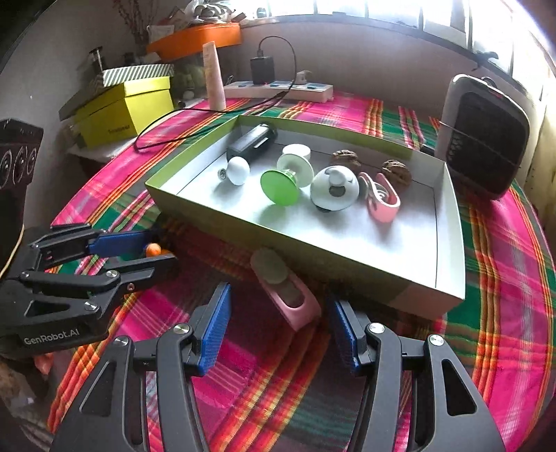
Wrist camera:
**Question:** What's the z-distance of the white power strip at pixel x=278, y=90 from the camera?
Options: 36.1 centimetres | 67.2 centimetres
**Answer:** 36.1 centimetres

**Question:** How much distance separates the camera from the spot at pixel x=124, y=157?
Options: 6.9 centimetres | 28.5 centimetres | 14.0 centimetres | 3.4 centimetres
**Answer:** 28.5 centimetres

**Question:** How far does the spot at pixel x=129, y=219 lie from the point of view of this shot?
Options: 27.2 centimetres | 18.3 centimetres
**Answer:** 18.3 centimetres

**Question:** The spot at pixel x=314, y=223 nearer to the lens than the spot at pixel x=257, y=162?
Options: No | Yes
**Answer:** Yes

